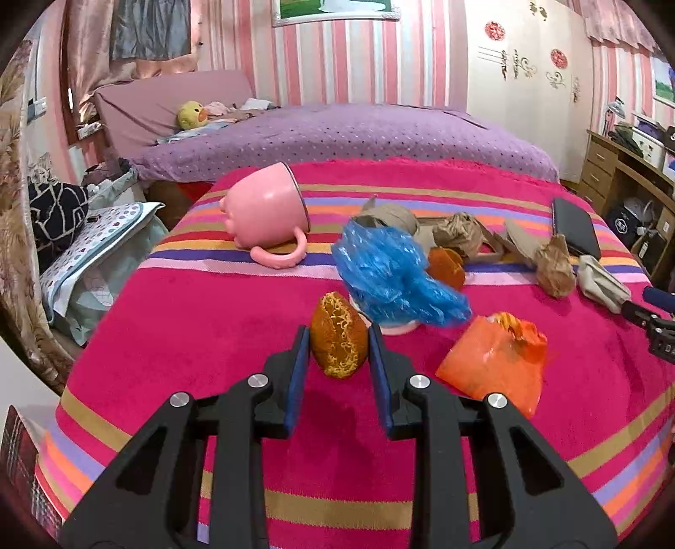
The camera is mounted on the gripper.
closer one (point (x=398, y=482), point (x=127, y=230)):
Point (x=398, y=482).
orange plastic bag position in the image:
(x=494, y=363)
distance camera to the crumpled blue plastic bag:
14.9 centimetres.
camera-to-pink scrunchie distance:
Not in the image.
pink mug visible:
Yes.
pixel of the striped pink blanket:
(x=211, y=321)
